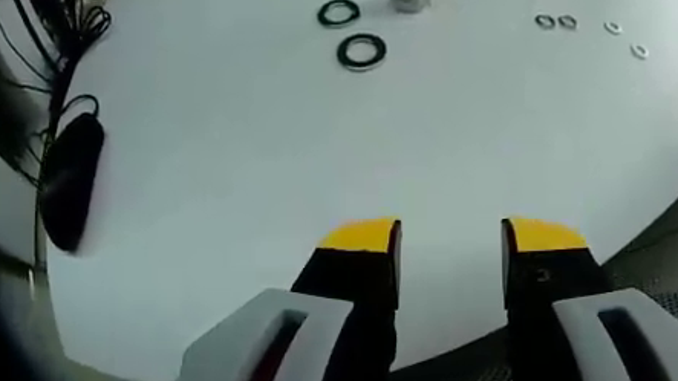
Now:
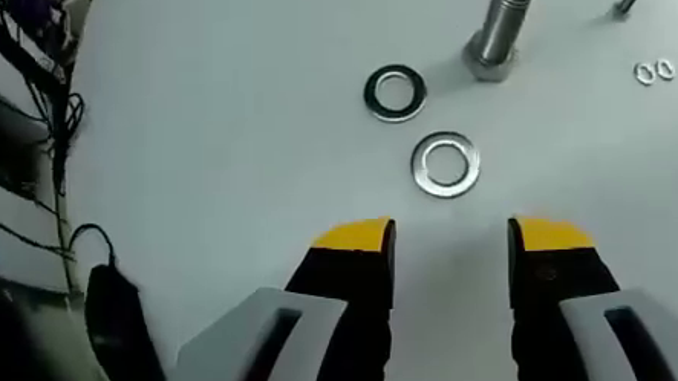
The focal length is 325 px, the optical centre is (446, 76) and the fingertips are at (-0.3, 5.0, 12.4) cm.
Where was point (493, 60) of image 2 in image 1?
out of view
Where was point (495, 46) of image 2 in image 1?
out of view
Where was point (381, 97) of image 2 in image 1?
[328, 15]
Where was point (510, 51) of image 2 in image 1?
out of view
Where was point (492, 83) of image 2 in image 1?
[410, 13]
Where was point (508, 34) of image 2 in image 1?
out of view
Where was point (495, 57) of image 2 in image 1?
out of view
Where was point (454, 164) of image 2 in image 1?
[368, 52]
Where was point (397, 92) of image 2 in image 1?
[339, 13]
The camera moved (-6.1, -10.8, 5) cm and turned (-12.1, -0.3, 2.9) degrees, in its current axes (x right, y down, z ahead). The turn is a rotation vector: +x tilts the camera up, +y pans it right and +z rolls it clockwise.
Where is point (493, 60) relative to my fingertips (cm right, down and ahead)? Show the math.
Match in image 1: out of view, so can't triangulate
Estimated depth ≈ 18.4 cm
Right of the camera = (x - centre x) × depth / focal length = (493 - 446) × 18.4 / 325 = 2.7 cm
Down from the camera = (y - centre y) × depth / focal length = (60 - 76) × 18.4 / 325 = -0.9 cm
From the fingertips = (right, down, depth) - fingertips = (2.7, -0.9, 18.4) - (-0.3, 5.0, 12.4) = (3.0, -5.9, 6.0) cm
If I closed now, would that point be between the fingertips? no
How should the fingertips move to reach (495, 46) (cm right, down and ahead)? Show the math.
Match in image 1: out of view, so can't triangulate
Estimated depth ≈ 17.4 cm
Right of the camera = (x - centre x) × depth / focal length = (495 - 446) × 17.4 / 325 = 2.6 cm
Down from the camera = (y - centre y) × depth / focal length = (46 - 76) × 17.4 / 325 = -1.6 cm
From the fingertips = (right, down, depth) - fingertips = (2.6, -1.6, 17.4) - (-0.3, 5.0, 12.4) = (2.9, -6.6, 5.0) cm
If I closed now, would that point be between the fingertips? no
